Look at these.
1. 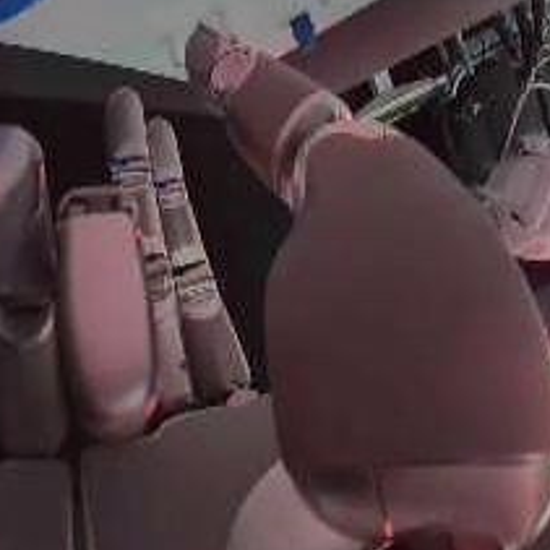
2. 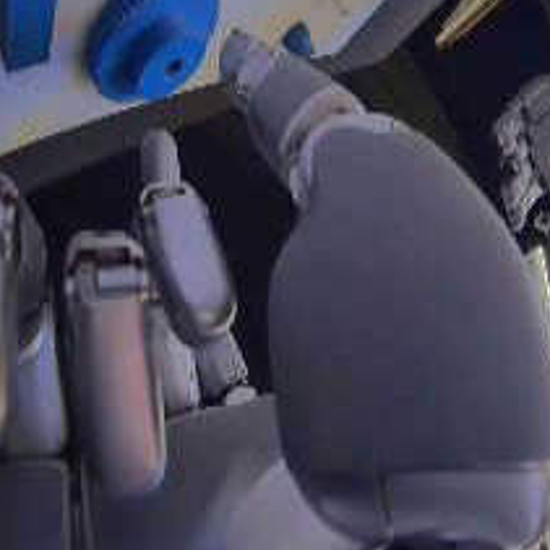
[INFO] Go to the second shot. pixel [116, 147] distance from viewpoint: 219 mm.
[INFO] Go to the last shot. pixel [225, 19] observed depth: 166 mm.
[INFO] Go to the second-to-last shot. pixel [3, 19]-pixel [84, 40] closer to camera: Pixel [3, 19].
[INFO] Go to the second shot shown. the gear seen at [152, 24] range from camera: 111 mm.
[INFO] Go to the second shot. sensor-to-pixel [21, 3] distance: 53 mm.
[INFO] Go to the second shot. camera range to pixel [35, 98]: 114 mm.
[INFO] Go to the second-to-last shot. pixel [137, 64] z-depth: 226 mm.
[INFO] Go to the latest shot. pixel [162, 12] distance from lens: 110 mm.
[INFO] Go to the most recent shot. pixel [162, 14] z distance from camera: 110 mm.
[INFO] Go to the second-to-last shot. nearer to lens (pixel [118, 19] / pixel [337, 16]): Pixel [118, 19].
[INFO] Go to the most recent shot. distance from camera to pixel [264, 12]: 185 mm.
